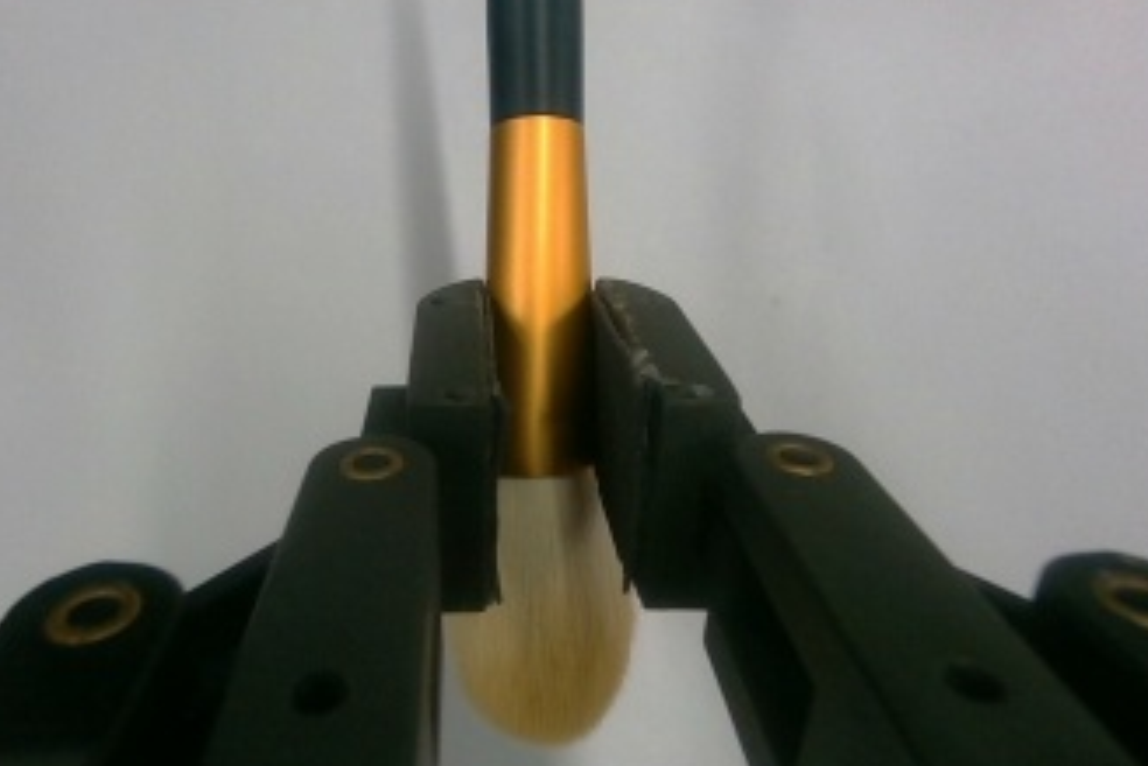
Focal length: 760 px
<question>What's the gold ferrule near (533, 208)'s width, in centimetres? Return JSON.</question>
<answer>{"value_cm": 1}</answer>
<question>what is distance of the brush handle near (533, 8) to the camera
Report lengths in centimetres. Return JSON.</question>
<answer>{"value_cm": 9}</answer>
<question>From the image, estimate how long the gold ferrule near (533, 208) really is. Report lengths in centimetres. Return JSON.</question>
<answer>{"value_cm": 4}</answer>
